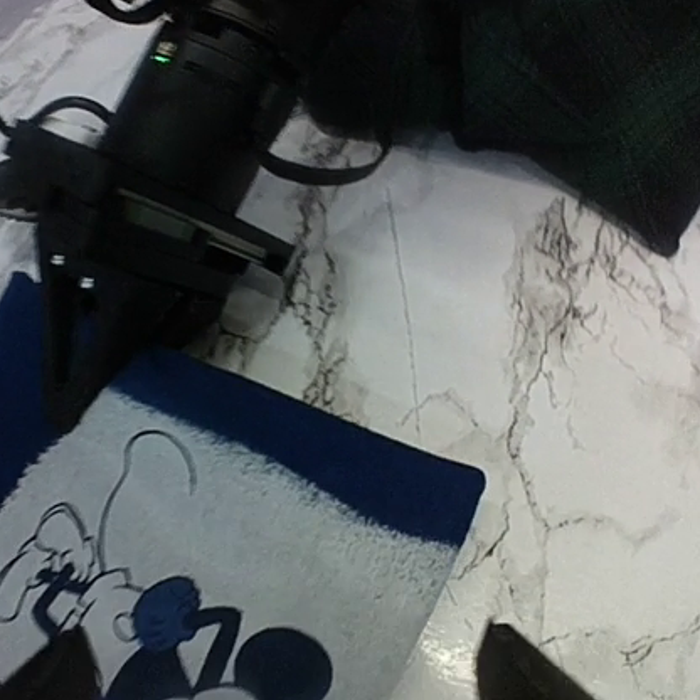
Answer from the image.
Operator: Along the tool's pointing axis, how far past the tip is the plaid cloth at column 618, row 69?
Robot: Approximately 18.3 cm.
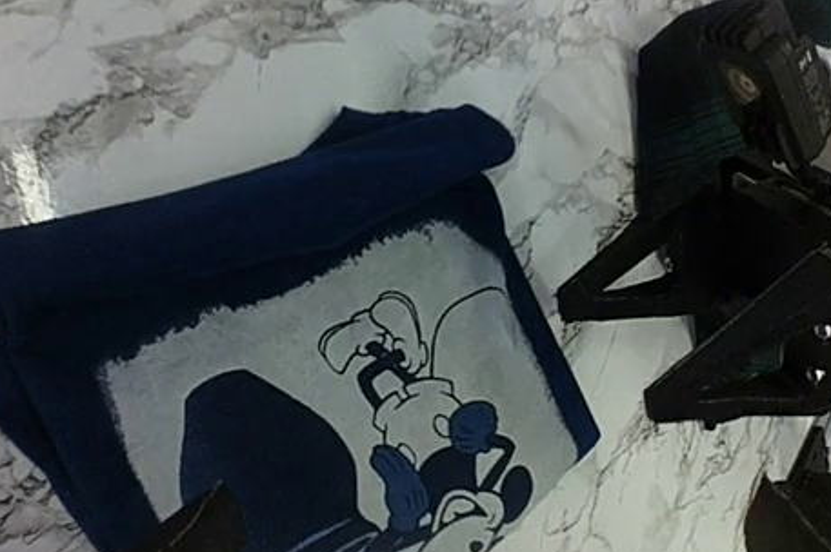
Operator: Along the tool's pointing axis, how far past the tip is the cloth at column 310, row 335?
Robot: Approximately 10.6 cm.
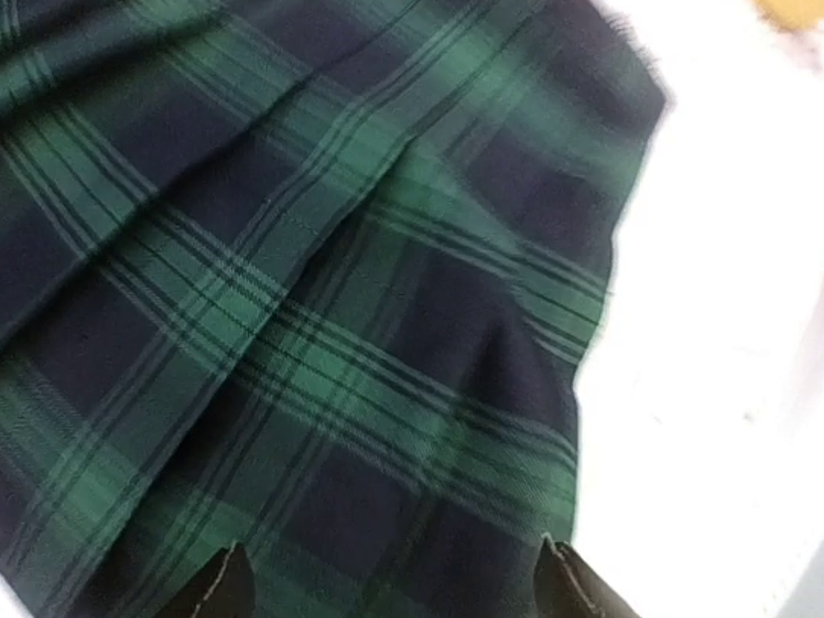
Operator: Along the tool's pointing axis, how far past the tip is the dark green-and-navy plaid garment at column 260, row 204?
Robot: Approximately 12.8 cm.
